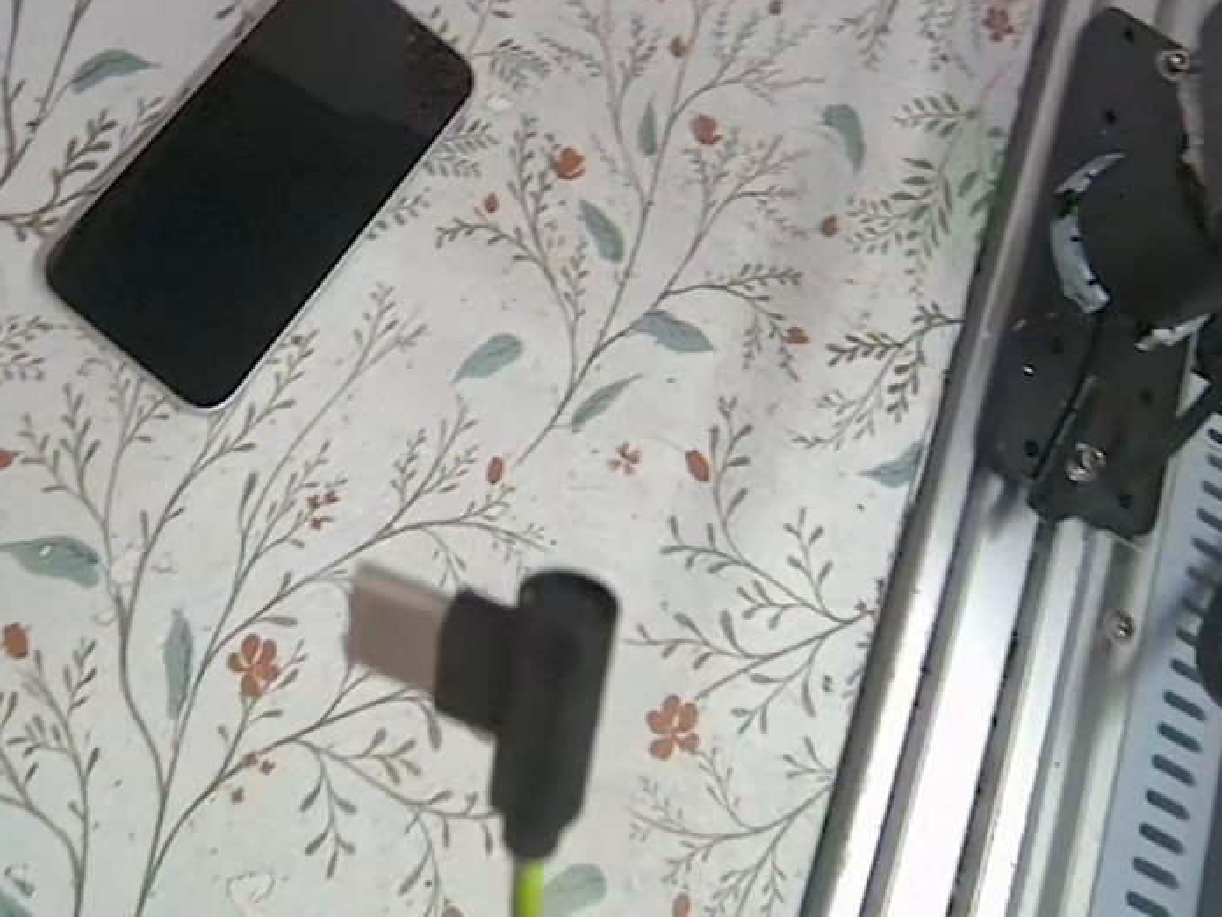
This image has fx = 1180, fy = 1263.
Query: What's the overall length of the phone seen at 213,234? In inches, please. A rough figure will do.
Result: 5 inches
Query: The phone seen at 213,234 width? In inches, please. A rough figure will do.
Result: 3 inches
